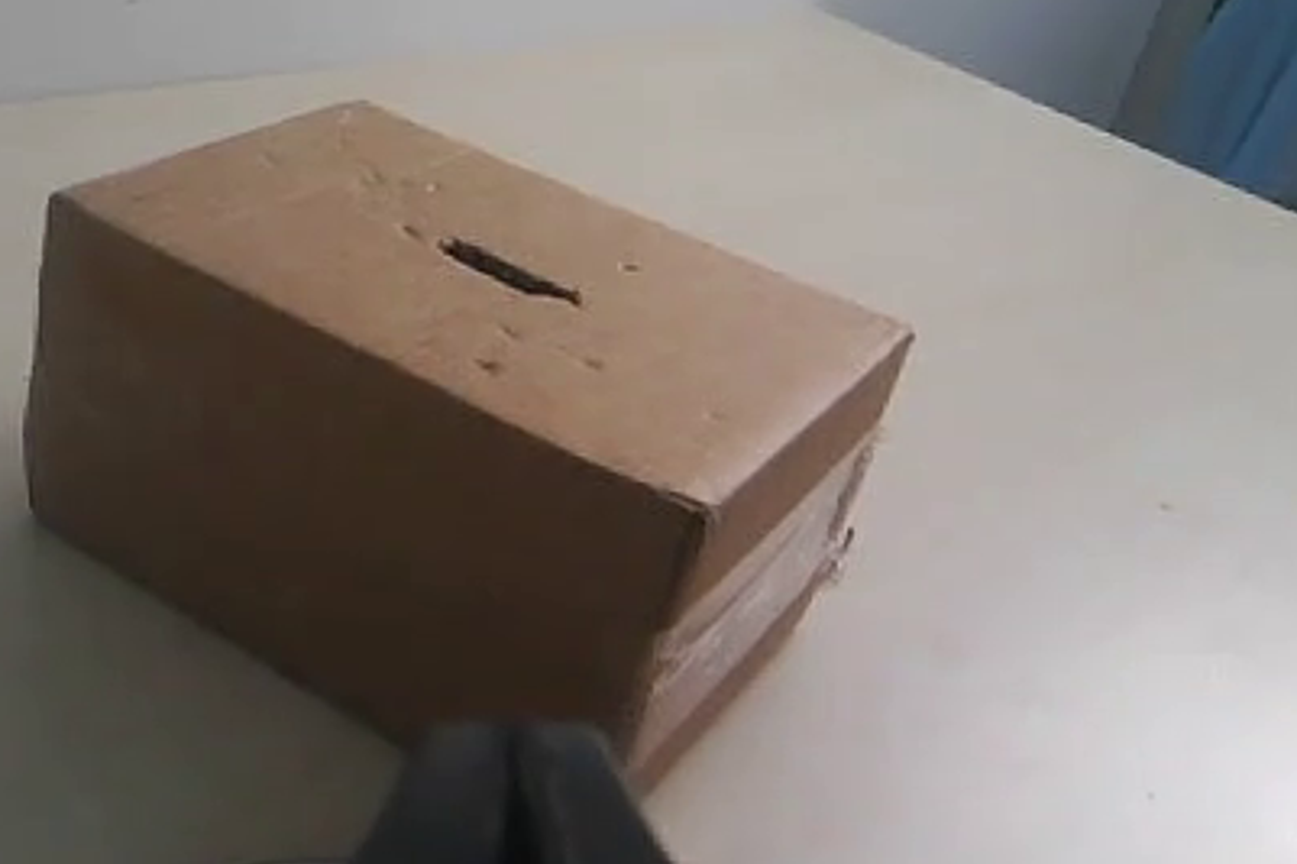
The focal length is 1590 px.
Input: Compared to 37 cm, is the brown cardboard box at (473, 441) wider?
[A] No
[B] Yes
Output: [A]
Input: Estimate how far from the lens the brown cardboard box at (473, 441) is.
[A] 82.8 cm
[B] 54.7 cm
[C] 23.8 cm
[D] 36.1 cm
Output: [D]
